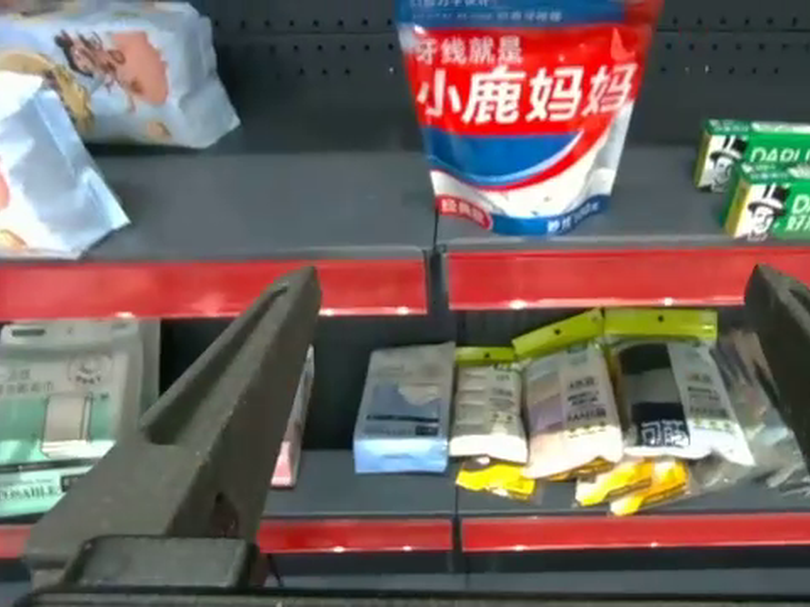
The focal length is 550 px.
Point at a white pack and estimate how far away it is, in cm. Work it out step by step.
Pixel: (34, 203)
Edges: (38, 78), (38, 255)
Span in the image = 255 - 78 = 177 px
Real span ~ 11.7 cm
Distance from the camera = focal length * real span / span in the image = 550 * 11.7 / 177 = 36.4 cm
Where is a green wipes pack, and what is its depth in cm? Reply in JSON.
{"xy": [71, 370], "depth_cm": 72.9}
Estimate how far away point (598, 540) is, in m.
0.704
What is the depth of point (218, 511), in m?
0.078
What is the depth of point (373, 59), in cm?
59.9
